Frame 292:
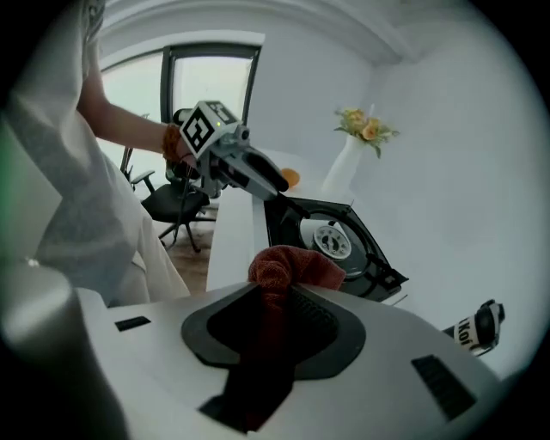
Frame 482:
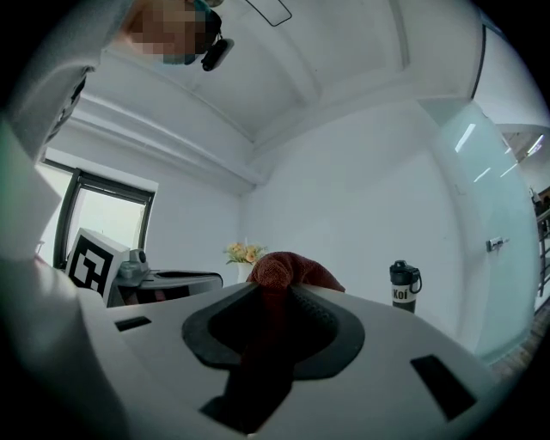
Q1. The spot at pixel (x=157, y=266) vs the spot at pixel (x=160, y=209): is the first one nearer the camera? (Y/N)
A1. Y.

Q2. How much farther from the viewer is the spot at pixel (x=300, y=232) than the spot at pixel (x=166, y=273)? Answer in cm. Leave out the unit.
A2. 104.3

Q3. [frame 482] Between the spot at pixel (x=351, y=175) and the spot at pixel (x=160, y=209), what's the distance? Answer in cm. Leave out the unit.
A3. 180.6

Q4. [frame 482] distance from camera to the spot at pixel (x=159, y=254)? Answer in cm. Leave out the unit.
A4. 95.4

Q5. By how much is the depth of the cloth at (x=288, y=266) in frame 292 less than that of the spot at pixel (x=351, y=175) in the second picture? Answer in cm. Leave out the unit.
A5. 87.6

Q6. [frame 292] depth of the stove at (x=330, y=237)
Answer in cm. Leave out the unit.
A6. 21.6

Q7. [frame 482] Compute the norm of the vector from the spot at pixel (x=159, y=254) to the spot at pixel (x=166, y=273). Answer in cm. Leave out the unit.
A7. 122.7

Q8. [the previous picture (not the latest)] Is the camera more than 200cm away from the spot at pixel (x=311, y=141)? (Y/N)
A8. N.

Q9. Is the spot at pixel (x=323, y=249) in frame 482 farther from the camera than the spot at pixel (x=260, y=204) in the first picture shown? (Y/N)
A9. Y.

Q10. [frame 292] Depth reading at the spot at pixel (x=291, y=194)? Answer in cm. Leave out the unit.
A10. 43.7

